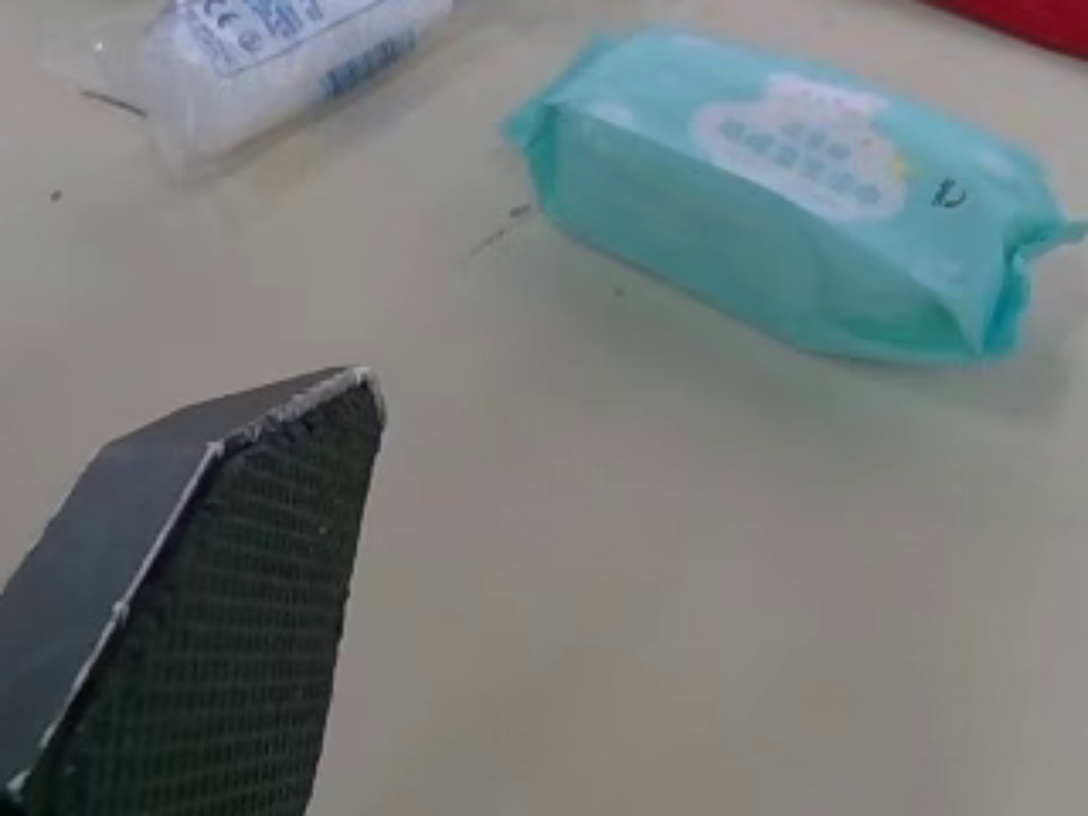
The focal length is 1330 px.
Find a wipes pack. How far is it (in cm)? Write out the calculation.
Pixel: (790, 195)
Edge pixels: (542, 92), (1030, 299)
Span in pixels = sqrt((1030 - 542)^2 + (299 - 92)^2) = 530 px
Actual span: about 9.4 cm
Depth = focal length * actual span / span in pixels = 1330 * 9.4 / 530 = 23.6 cm
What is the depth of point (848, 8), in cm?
30.8
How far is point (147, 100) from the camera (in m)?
0.261
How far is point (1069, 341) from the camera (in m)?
0.235
